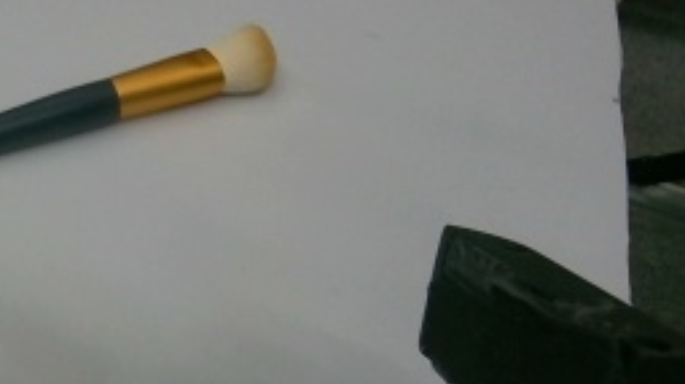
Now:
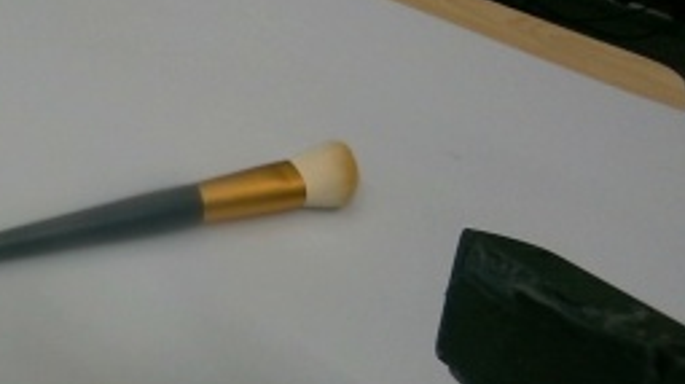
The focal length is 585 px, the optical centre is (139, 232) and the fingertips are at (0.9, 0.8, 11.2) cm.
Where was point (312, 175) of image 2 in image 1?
[229, 61]
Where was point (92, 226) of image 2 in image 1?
[5, 131]
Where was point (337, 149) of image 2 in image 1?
[252, 32]
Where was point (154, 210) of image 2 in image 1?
[68, 110]
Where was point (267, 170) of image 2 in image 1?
[182, 59]
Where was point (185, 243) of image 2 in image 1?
[103, 142]
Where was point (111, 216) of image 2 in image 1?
[24, 119]
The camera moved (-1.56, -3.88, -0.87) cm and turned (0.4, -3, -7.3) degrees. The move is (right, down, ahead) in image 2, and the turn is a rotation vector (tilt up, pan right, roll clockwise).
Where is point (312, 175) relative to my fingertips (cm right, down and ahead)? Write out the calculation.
Match in image 1: (229, 61)
Lens distortion: small
Without the rotation = (229, 61) rotated by (-0.4, 3, 7.3) degrees = (281, 79)
Disparity in y = 79 − 175 = -96 px
Pixels from centre = 79 − 232 = -153 px
Depth = (focal length × move down − pixels from centre × move ahead) / disparity = (585 × (-3.88) − (-153) × (-0.87)) / (-96) = (-2269.8 − 133.11) / (-96) = -2402.91 / (-96) = 25.0 cm
Right of the camera = (x − centre x) × depth / focal length = (312 − 139) × 25.0 / 585 = 7.4 cm
Down from the camera = (y − centre y) × depth / focal length = (175 − 232) × 25.0 / 585 = -2.4 cm
Offset = (right, down, depth) − fingertips = (7.4, -2.4, 25.0) − (0.9, 0.8, 11.2) = (6.5, -3.2, 13.8) cm
Between the fingers? no
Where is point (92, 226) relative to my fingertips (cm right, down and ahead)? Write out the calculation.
Match in image 1: (5, 131)
Lens distortion: small
Without the rotation = (5, 131) rotated by (-0.4, 3, 7.3) degrees = (50, 122)
Disparity in y = 122 − 226 = -104 px
Pixels from centre = 122 − 232 = -110 px
Depth = (focal length × move down − pixels from centre × move ahead) / disparity = (585 × (-3.88) − (-110) × (-0.87)) / (-104) = (-2269.8 − 95.7) / (-104) = -2365.5 / (-104) = 22.7 cm
Right of the camera = (x − centre x) × depth / focal length = (92 − 139) × 22.7 / 585 = -1.8 cm
Down from the camera = (y − centre y) × depth / focal length = (226 − 232) × 22.7 / 585 = -0.2 cm
Offset = (right, down, depth) − fingertips = (-1.8, -0.2, 22.7) − (0.9, 0.8, 11.2) = (-2.7, -1.0, 11.5) cm
Between the fingers? no
